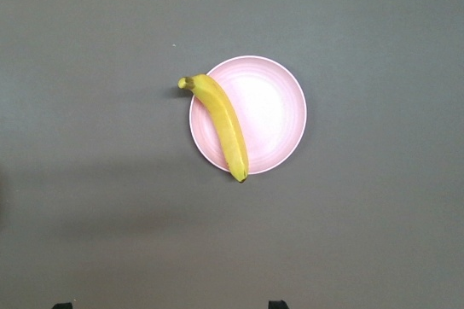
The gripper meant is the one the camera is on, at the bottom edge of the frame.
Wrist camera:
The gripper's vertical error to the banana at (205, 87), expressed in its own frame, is 17.2 centimetres up.
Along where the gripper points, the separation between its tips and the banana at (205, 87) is 37.3 centimetres.
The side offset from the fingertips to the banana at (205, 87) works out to 3.3 centimetres to the right.
